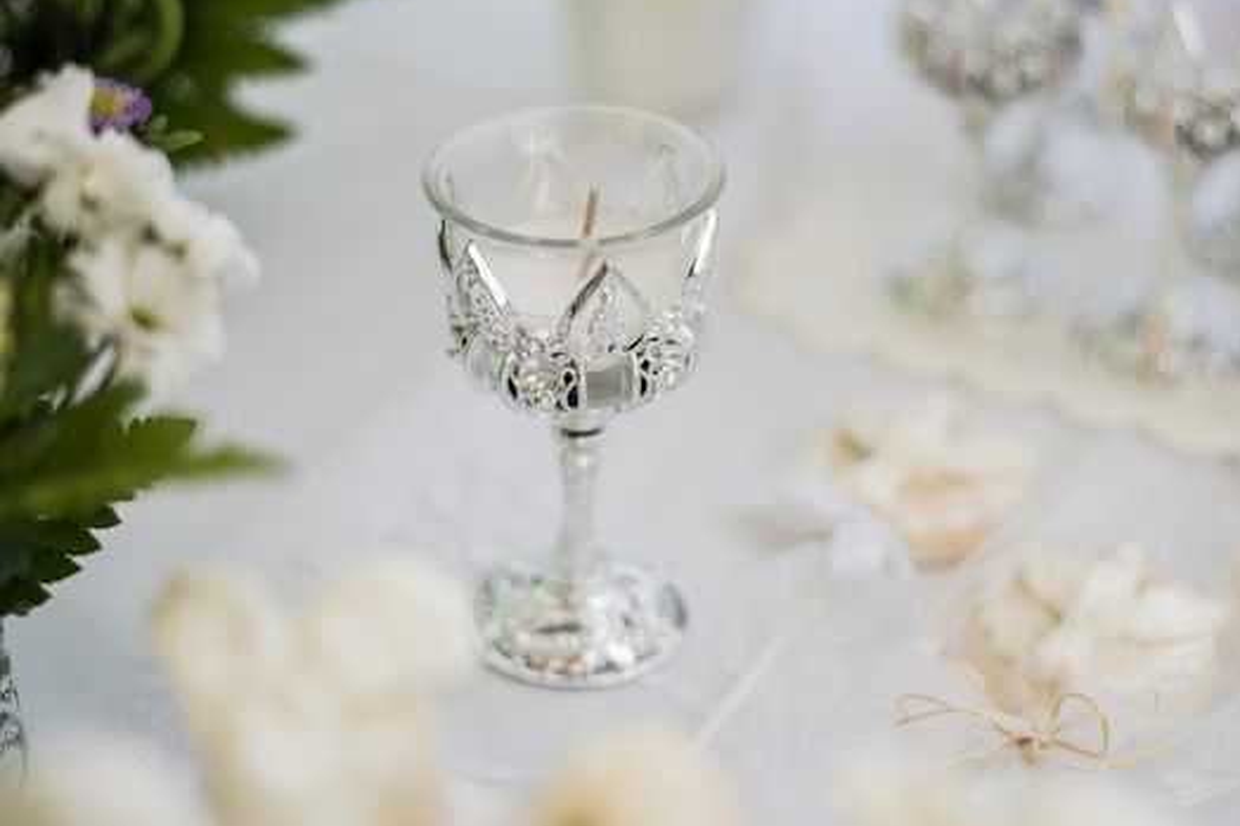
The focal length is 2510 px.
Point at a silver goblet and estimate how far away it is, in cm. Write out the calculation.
Pixel: (576, 349)
Opposite edges: (576, 107), (576, 685)
Apparent size = 685 - 107 = 578 px
True size ≈ 12.2 cm
Depth = focal length · true size / apparent size = 2510 · 12.2 / 578 = 53.0 cm
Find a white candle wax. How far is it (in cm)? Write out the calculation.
Pixel: (576, 268)
Opposite edges: (455, 256), (692, 256)
Apparent size = 692 - 455 = 237 px
True size ≈ 4.8 cm
Depth = focal length · true size / apparent size = 2510 · 4.8 / 237 = 50.8 cm
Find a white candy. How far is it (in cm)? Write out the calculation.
Pixel: (1089, 630)
Opposite edges: (966, 626), (1217, 635)
Apparent size = √((1217 - 966)² + (635 - 626)²) = 251 px
True size ≈ 5.4 cm
Depth = focal length · true size / apparent size = 2510 · 5.4 / 251 = 54.0 cm
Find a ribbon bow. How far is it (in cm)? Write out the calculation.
Pixel: (1035, 737)
Opposite edges: (895, 706), (1153, 751)
Apparent size = √((1153 - 895)² + (751 - 706)²) = 262 px
True size ≈ 5.4 cm
Depth = focal length · true size / apparent size = 2510 · 5.4 / 262 = 51.7 cm
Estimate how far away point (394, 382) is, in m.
0.66
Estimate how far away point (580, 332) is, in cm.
50.7
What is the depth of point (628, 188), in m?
0.55
